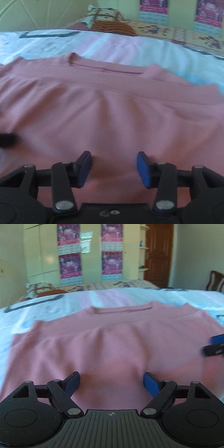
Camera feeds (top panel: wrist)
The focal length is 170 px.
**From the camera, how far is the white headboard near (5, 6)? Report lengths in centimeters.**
It's 85.8 centimeters away.

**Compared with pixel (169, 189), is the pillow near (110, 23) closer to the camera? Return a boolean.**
False

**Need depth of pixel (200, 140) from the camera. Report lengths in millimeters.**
181 millimeters from the camera.

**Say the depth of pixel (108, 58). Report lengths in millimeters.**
Depth: 344 millimeters.

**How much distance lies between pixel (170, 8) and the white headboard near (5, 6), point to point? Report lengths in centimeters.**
I'd say 189.7 centimeters.

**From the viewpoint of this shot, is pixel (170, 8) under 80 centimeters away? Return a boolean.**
False

